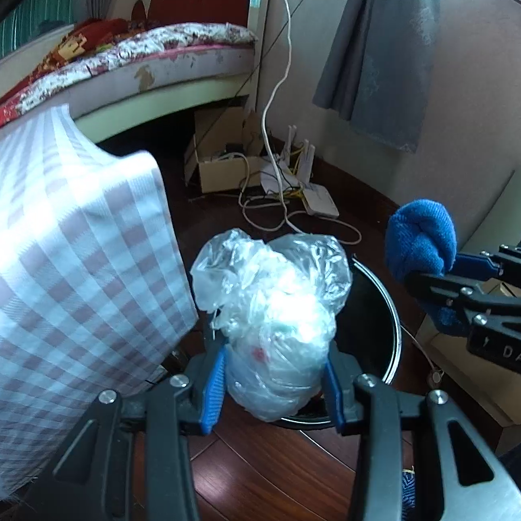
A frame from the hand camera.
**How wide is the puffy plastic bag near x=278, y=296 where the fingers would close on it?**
About 6.1 cm.

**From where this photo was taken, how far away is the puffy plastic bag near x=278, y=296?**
9.8 cm.

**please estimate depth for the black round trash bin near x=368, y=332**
Somewhere near 34.9 cm.

